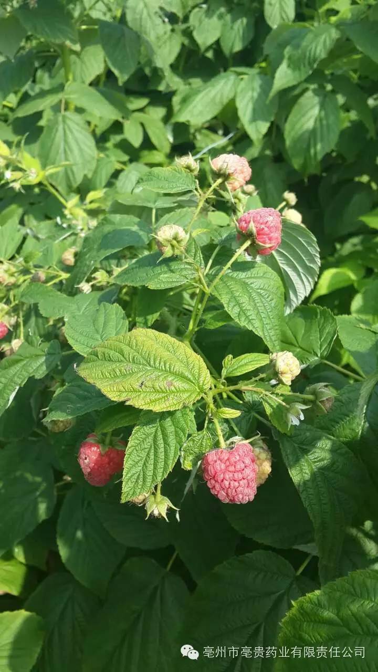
(1) Looking at the picture, what's the actual width of the ripe red raspberry at (231, 474) (centimeters)?
Solution: It measures about 2.1 centimeters.
(2) What depth would a depth sensor at the camera report for the large green leaf at (324, 484) (centimeters)?
Solution: Maybe 27.9 centimeters.
